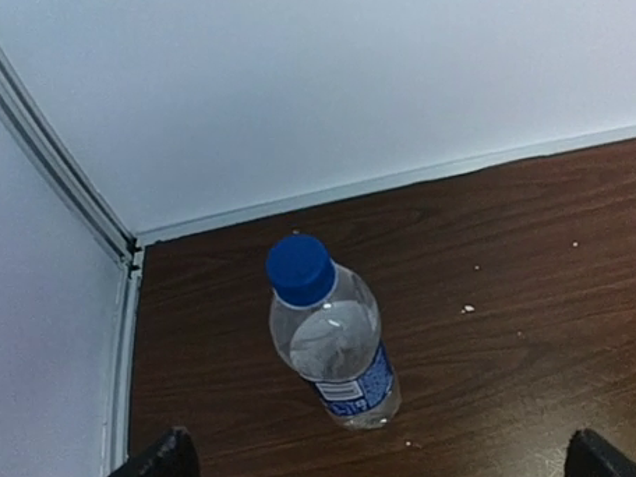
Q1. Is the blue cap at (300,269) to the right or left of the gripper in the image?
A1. Left.

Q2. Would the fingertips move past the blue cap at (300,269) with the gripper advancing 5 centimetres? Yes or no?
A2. No.

